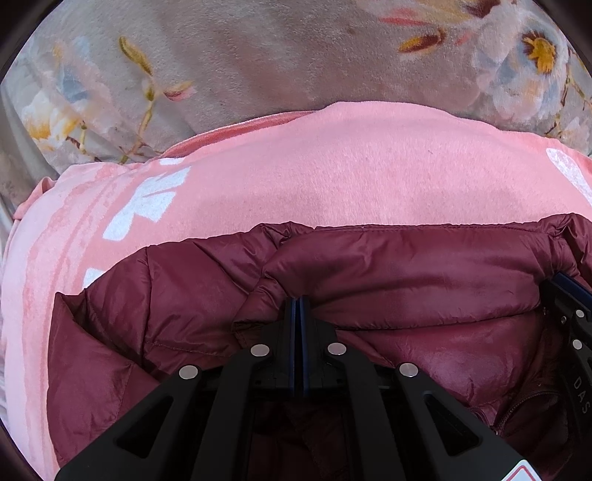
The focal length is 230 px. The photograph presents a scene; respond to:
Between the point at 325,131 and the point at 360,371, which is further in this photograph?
the point at 325,131

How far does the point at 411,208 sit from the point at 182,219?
16.8 cm

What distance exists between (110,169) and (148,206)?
0.583 feet

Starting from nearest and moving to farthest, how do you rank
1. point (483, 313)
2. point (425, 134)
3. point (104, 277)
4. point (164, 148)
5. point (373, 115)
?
point (483, 313) → point (104, 277) → point (425, 134) → point (373, 115) → point (164, 148)

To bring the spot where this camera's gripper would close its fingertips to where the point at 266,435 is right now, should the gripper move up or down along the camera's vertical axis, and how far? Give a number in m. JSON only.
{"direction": "down", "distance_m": 0.052}

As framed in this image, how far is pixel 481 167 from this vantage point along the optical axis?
132 millimetres

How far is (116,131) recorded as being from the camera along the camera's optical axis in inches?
8.78

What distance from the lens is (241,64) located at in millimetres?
163

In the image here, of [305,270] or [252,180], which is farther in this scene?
[252,180]

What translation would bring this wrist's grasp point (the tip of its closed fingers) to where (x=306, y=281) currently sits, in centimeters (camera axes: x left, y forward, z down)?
(-0.5, -2.0, -1.9)

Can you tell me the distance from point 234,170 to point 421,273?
16.6 centimetres

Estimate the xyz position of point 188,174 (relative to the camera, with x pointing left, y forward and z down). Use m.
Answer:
(0.110, 0.205, -0.074)

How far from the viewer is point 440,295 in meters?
0.091

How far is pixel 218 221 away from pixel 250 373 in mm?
118

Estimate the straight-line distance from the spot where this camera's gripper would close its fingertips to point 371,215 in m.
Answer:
0.071

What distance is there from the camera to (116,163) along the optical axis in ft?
0.885

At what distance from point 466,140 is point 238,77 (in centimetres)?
22.8

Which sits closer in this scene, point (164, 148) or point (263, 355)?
point (263, 355)

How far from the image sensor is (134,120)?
21.2cm

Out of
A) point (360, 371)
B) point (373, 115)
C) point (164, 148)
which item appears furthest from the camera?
point (164, 148)

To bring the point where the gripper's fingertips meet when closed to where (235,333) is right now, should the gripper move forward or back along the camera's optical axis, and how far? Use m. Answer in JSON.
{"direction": "back", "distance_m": 0.028}

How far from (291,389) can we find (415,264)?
7.7 centimetres

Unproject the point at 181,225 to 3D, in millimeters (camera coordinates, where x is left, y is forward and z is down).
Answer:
(91, 164, -18)

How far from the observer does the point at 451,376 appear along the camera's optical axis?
0.246ft

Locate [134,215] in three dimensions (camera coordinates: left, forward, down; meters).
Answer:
(0.162, 0.185, -0.033)

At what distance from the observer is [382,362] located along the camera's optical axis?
85mm

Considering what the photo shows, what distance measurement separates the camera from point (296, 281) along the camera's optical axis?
113 millimetres
